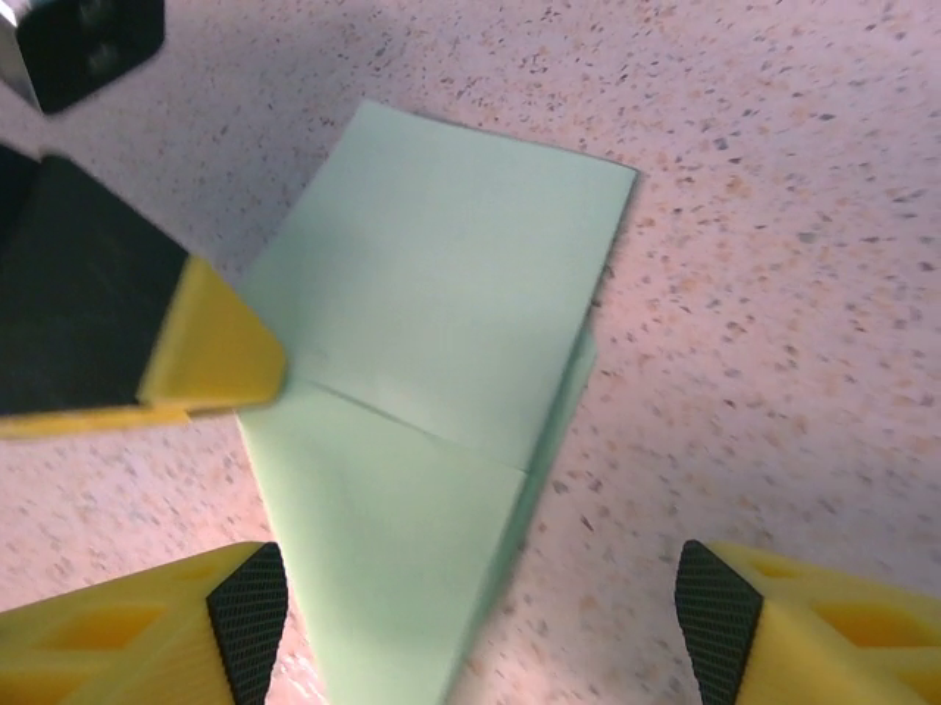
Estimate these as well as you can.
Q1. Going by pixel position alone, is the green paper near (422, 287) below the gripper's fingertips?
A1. no

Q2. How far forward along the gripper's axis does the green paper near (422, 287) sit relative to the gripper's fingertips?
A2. approx. 4.6 in

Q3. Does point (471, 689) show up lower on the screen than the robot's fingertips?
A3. yes

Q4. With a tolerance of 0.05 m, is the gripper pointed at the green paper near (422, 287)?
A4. yes

